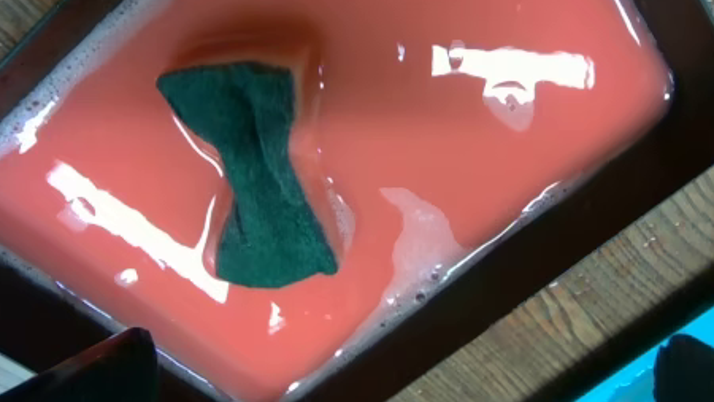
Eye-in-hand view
> Verify: the surface at (103, 363) has smaller depth from the camera than the surface at (245, 105). Write 1 for yes and 0 for no.
1
> Given the surface at (610, 237) and the surface at (75, 334), return the one farther from the camera.
the surface at (75, 334)
> From the camera's point of view, is the surface at (683, 161) or the surface at (403, 283) farther away?
the surface at (403, 283)
> Give me the depth of the surface at (441, 237). Answer in cm. A rough figure will do.
23 centimetres
> Estimate the distance that separates the surface at (441, 237) and the surface at (610, 237). Answer in cm. A rough figure will do.
7 centimetres
